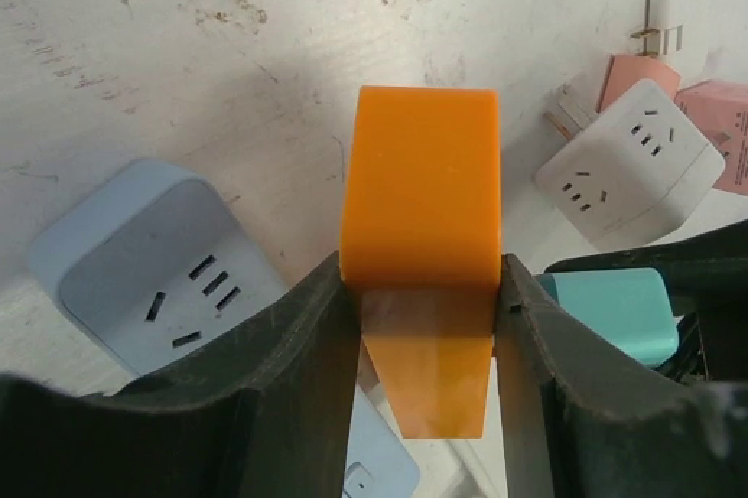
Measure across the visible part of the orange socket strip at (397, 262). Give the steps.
Real size ≈ 3.0 cm
Edge pixels: (341, 262), (500, 262)
Size in pixels = 500 − 341 = 159 px
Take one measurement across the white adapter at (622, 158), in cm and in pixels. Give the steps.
Real size ≈ 7.2 cm
Edge pixels: (563, 213), (678, 108)
Size in pixels = √((678 − 563)² + (213 − 108)²) = 156 px
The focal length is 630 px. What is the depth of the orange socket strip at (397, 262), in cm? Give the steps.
Depth = focal length × real size ÷ size in pixels = 630 × 3.0 ÷ 159 = 11.9 cm
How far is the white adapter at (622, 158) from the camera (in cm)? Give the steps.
Depth = focal length × real size ÷ size in pixels = 630 × 7.2 ÷ 156 = 29.1 cm
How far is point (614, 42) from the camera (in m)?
0.338
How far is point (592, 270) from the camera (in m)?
0.181
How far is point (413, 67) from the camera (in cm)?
23.4
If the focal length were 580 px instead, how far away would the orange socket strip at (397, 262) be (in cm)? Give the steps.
Depth = focal length × real size ÷ size in pixels = 580 × 3.0 ÷ 159 = 10.9 cm
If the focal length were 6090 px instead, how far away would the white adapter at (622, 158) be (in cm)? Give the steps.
Depth = focal length × real size ÷ size in pixels = 6090 × 7.2 ÷ 156 = 281.1 cm
